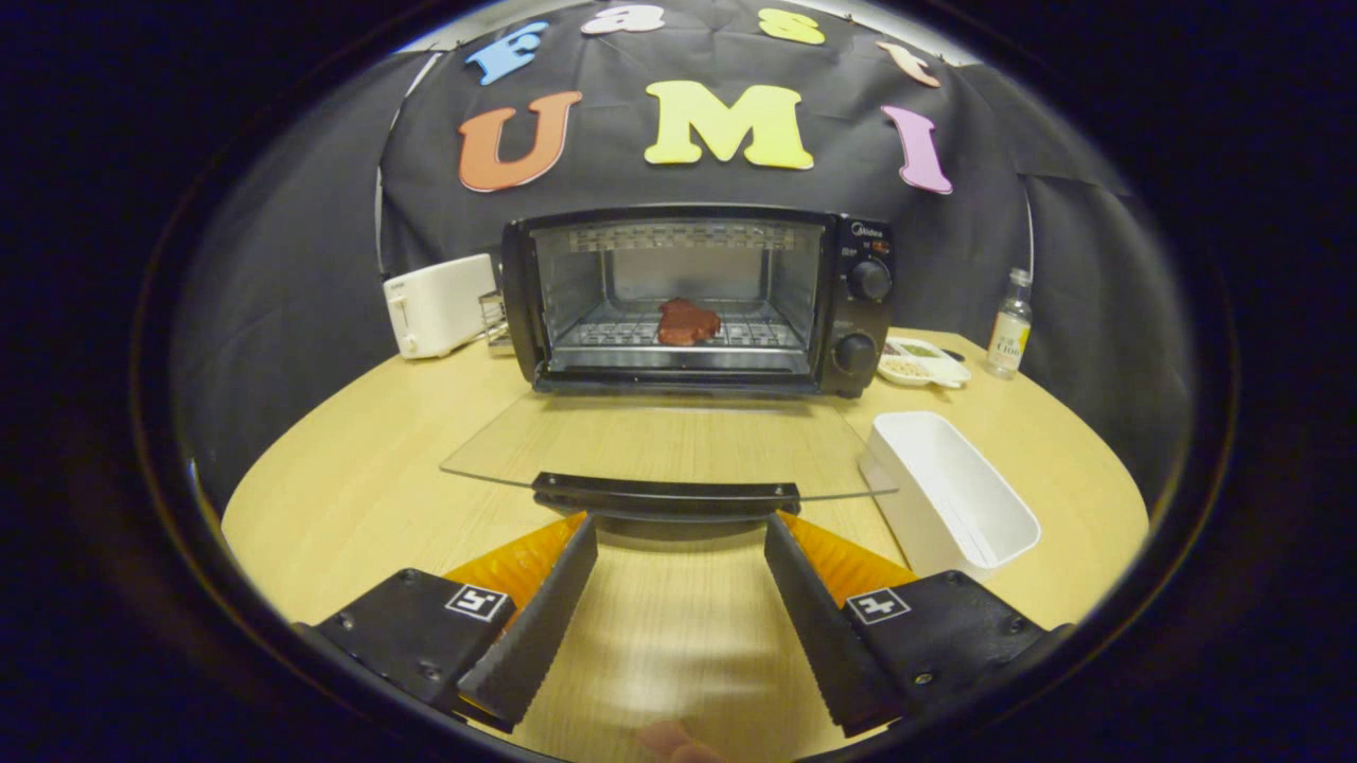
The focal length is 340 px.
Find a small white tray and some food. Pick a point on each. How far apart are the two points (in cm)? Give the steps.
Small white tray: pixel (916, 364), depth ≈ 38.2 cm
Food: pixel (690, 324), depth ≈ 32.3 cm
Difference in the image plane ≈ 30.5 cm
Depth difference = 38.2 - 32.3 = 5.9 cm
Total distance = sqrt(difference in the image plane^2 + depth difference^2) = sqrt(30.5^2 + 5.9^2) = 31.1 cm
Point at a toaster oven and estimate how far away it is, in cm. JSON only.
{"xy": [619, 266], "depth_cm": 45.2}
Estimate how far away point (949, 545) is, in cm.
10.9
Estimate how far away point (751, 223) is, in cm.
24.3
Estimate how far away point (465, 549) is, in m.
0.154
